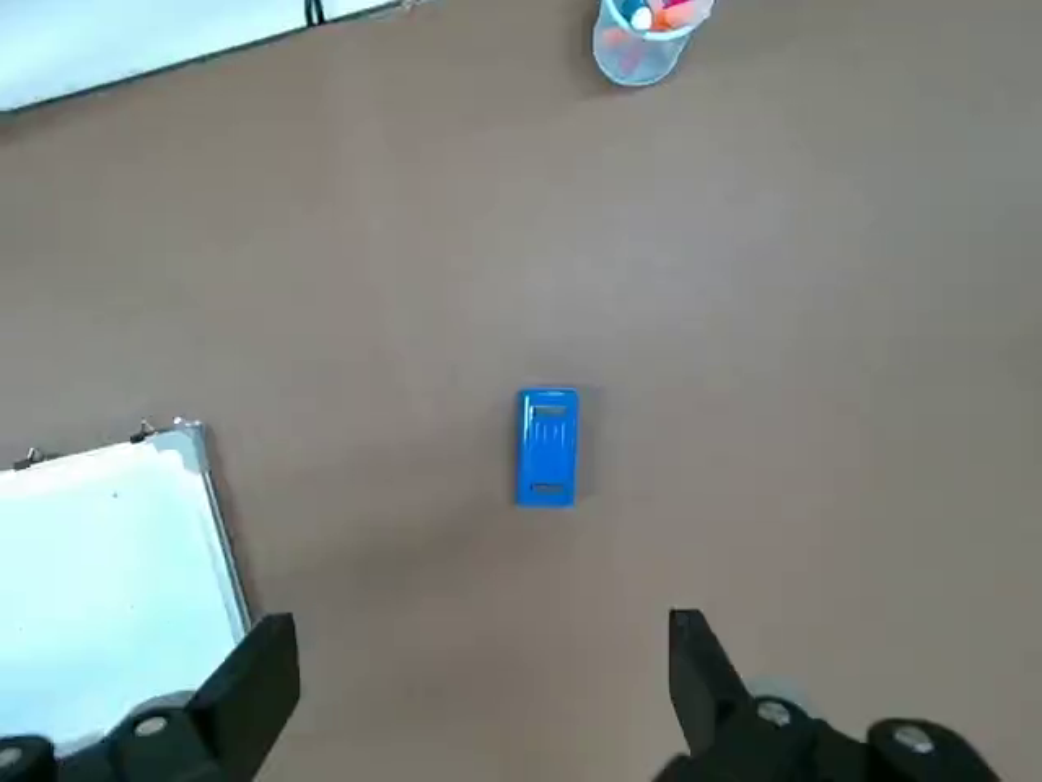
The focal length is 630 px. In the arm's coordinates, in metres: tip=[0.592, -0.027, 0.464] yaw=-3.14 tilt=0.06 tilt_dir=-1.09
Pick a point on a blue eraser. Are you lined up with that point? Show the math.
Blue eraser: at (547, 411)
Spot straight below the gripper: (528, 424)
Gap right in the image ≈ 0.017 m
Gap up in the image ≈ 0.012 m
Image right, in the arm's axes = (cos(yaw), sin(yaw)) = (cos(-3.14), sin(-3.14)) = (-1.000, -0.002)
Image up, in the arm's axes = (-sin(yaw), cos(yaw)) = (0.002, -1.000)
Move = gap right × image right + gap up × image up = 0.017 × (-1.000, -0.002) + 0.012 × (0.002, -1.000) = (-0.017, -0.012) m
New position = tip + move = (0.592, -0.027) + (-0.017, -0.012) = (0.575, -0.039) m
Length of the move = √((-0.017)² + (-0.012)²) = 0.021 m
Lined up (within 0.02 m)? 0.021 ≥ 0.02, so no
